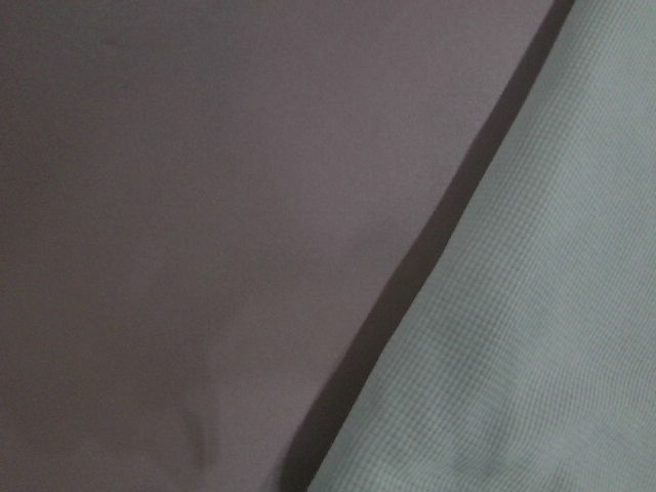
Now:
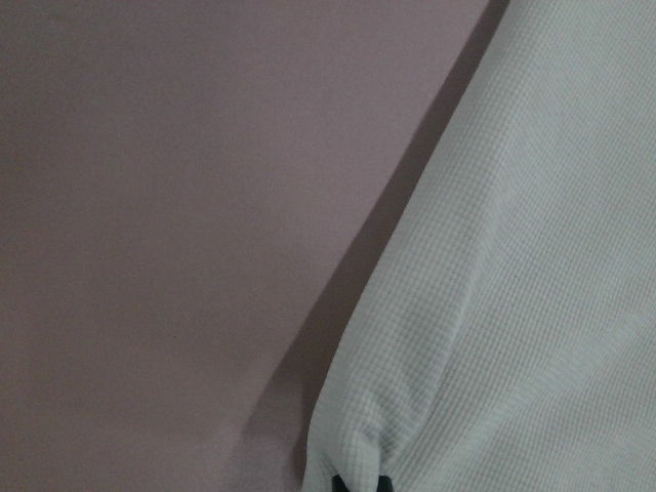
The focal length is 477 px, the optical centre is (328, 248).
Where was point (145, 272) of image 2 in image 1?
[197, 303]
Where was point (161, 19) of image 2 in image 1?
[218, 49]
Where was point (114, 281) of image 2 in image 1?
[167, 312]
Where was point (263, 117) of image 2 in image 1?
[318, 148]
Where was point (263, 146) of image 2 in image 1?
[317, 177]
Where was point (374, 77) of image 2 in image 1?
[428, 108]
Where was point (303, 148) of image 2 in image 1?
[357, 179]
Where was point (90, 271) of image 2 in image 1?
[144, 301]
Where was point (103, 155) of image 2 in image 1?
[158, 185]
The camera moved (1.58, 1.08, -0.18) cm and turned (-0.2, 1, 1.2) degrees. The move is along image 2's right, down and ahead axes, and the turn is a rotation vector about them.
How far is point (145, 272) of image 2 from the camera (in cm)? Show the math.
Same point in image 1: (197, 303)
Lens distortion: small
With the camera's turn undone = (197, 303) rotated by (0.2, -1, -1.2) degrees = (189, 304)
Parallax in x = 189 - 145 = 44 px
Pixels from centre = 189 - 328 = -139 px
Depth = (focal length * move right - pixels from centre * move ahead) / parallax = (477 * 1.58 - (-139) * (-0.18)) / 44 = (753.66 - 25.02) / 44 = 728.64 / 44 = 16.6 cm
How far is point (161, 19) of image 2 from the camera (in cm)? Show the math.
Same point in image 1: (218, 49)
Lens distortion: small
With the camera's turn undone = (218, 49) rotated by (0.2, -1, -1.2) degrees = (205, 49)
Parallax in x = 205 - 161 = 44 px
Pixels from centre = 205 - 328 = -123 px
Depth = (focal length * move right - pixels from centre * move ahead) / parallax = (477 * 1.58 - (-123) * (-0.18)) / 44 = (753.66 - 22.14) / 44 = 731.52 / 44 = 16.6 cm
